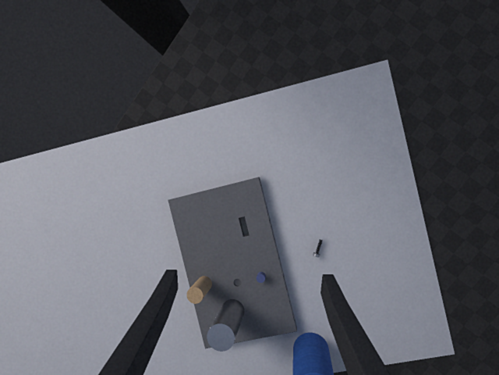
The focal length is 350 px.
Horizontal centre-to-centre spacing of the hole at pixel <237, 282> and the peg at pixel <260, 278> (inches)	1
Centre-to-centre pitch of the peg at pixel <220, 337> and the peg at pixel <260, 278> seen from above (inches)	2
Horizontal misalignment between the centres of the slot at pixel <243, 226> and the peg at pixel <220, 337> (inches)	4
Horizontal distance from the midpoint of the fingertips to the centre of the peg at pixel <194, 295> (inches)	4
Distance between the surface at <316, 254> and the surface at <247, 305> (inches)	4
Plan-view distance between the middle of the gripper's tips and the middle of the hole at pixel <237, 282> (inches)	3
